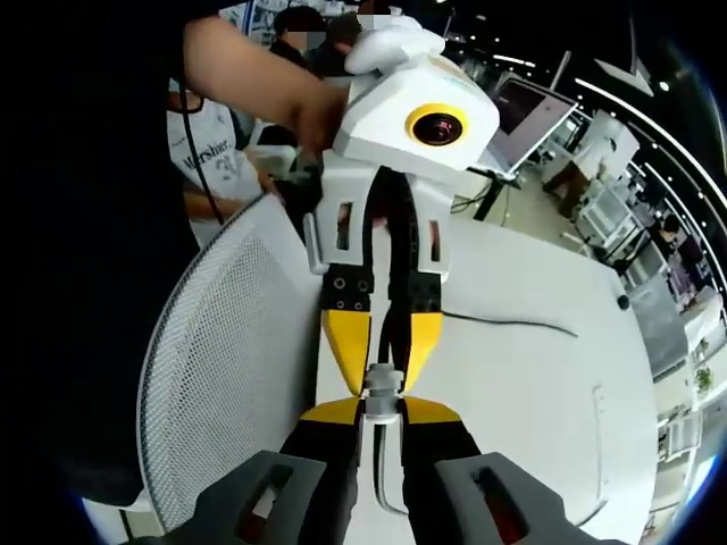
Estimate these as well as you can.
Prompt: For point x=282, y=229 and point x=451, y=290, which is farther from the camera? Use a full sentence.
Response: Given point x=282, y=229 and point x=451, y=290, the farther one from the lens is point x=451, y=290.

Prompt: Estimate the distance from the camera to point x=345, y=256. (in millimetres) Use a full sentence.
Response: The distance from the camera to point x=345, y=256 comes out to 117mm.

Prompt: Give me the depth of point x=510, y=243. (in millimetres) Tell me briefly.
Response: The z-distance from the camera to point x=510, y=243 is 519mm.

Prompt: What's the depth of point x=506, y=223 in this frame? (in millimetres) Tell me briefly.
Response: Point x=506, y=223 sits 1895mm from the camera.

